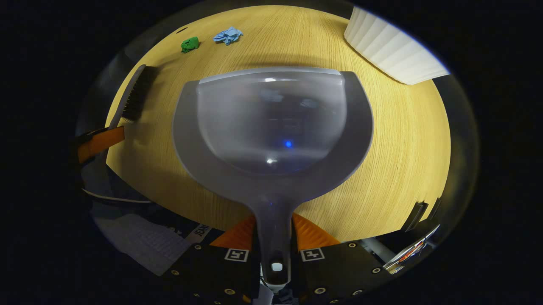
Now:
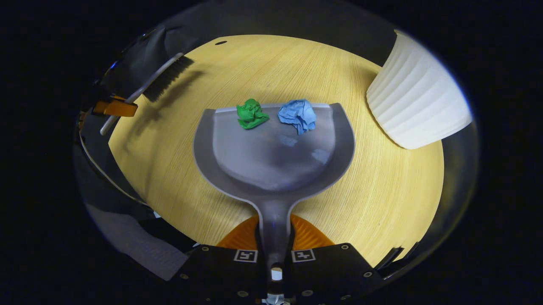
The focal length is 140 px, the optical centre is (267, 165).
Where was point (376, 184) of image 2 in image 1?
[382, 121]
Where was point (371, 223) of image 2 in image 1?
[387, 166]
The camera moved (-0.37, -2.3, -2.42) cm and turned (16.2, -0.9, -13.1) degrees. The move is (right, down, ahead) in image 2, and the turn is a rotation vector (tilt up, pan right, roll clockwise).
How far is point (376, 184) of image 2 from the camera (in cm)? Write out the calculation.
Same point in image 1: (382, 121)
Lens distortion: too large to triangulate
Depth ≈ 15.1 cm
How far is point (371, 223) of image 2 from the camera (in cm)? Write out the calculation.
Same point in image 1: (387, 166)
Lens distortion: too large to triangulate
Depth ≈ 13.6 cm
